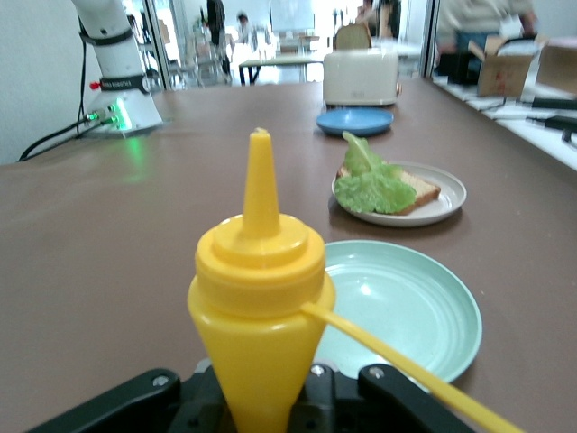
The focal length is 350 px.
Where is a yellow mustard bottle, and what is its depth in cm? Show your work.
Pixel: (259, 261)
Edges: (195, 259), (327, 310)
Size in the image = √((327 - 195)² + (310 - 259)²) = 142 px
True size ≈ 3.7 cm
Distance from the camera = focal length · true size / size in the image = 350 · 3.7 / 142 = 9.1 cm
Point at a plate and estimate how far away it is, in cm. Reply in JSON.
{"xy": [395, 292], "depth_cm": 35.9}
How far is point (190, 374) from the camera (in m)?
0.298
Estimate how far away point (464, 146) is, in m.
0.741
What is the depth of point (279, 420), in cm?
8.7
